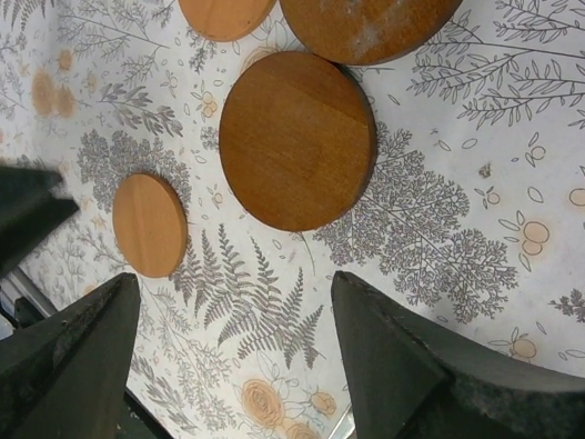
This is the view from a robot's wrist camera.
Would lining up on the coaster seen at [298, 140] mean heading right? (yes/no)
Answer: yes
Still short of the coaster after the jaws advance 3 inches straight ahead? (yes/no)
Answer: yes
